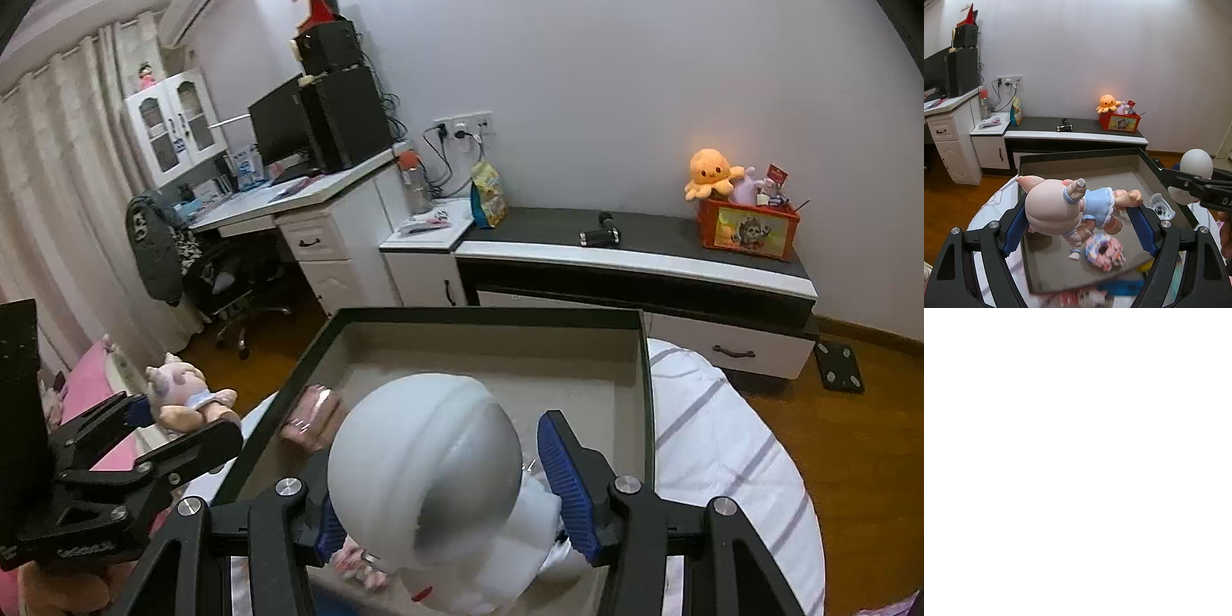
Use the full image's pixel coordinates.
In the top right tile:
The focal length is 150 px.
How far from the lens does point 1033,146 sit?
1.04 meters

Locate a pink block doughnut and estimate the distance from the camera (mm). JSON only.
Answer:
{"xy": [1104, 251], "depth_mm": 170}

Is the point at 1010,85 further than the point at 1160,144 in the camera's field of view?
No

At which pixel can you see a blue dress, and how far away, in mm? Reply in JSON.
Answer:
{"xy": [1099, 205], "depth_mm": 93}

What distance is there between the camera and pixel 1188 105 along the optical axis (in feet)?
4.42

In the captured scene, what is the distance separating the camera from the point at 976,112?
37.50 inches

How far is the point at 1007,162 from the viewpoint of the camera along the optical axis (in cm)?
109.0

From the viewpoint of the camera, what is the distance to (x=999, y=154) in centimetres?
103.8

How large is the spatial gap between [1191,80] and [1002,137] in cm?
202.3

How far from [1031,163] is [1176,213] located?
302 mm

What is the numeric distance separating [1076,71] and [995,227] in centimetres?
125.4

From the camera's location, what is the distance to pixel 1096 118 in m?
1.37

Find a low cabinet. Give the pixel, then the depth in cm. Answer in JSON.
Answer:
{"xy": [1072, 135], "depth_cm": 106.8}

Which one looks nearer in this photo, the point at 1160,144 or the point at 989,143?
the point at 989,143

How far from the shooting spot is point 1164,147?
169.8cm

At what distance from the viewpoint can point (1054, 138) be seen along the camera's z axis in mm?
1016

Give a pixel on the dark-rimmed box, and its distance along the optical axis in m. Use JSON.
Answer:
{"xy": [1081, 154], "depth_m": 0.297}

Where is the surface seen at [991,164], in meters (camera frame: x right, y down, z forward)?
(-0.733, 0.090, 1.089)

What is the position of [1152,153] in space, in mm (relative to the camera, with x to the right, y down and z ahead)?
(952, -4, 1701)

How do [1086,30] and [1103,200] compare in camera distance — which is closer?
[1103,200]

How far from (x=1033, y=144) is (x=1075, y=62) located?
0.75m
